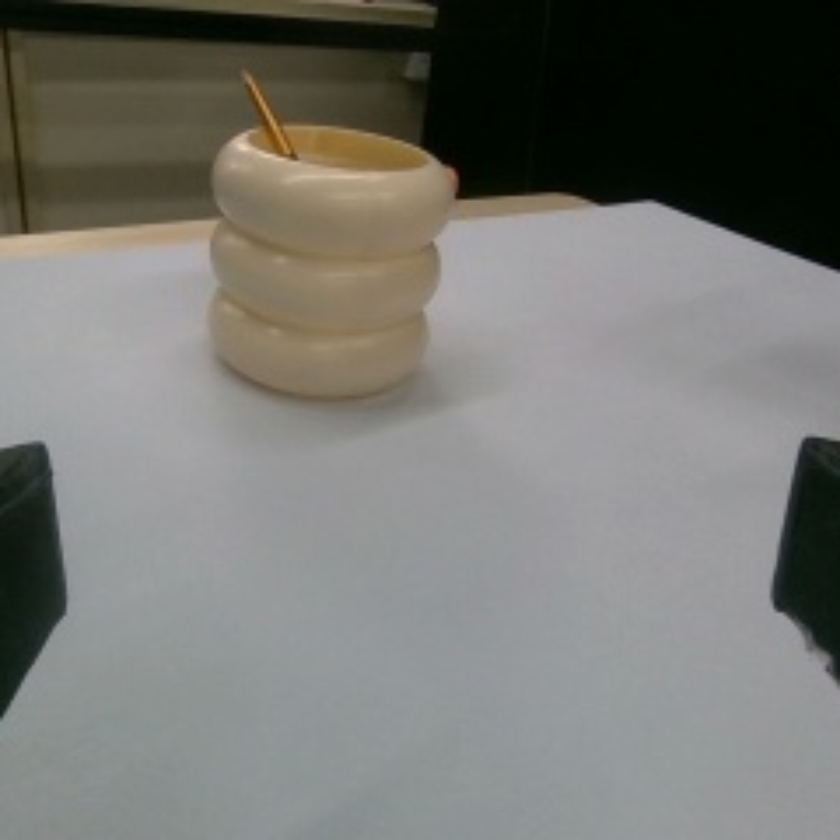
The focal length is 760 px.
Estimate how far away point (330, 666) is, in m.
0.212
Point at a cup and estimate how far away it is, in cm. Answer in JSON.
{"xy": [323, 260], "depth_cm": 29.9}
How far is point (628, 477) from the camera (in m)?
0.311
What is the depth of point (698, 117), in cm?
114.7
